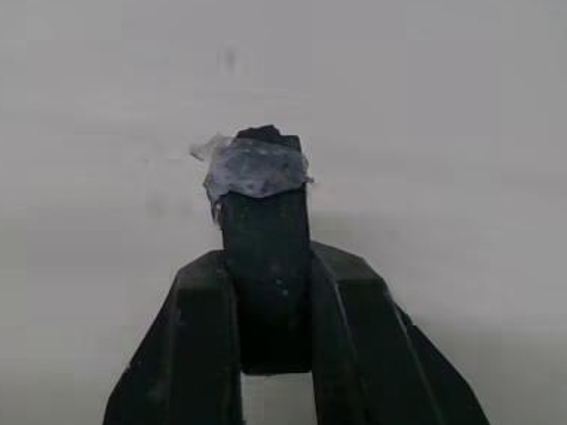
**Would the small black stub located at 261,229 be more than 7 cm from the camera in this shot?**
Yes

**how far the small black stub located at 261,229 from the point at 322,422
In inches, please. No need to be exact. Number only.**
1

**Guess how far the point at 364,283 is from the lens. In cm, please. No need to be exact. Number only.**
8

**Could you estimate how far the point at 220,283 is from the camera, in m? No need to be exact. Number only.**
0.08

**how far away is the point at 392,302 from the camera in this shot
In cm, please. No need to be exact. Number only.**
8

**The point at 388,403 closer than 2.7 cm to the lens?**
No

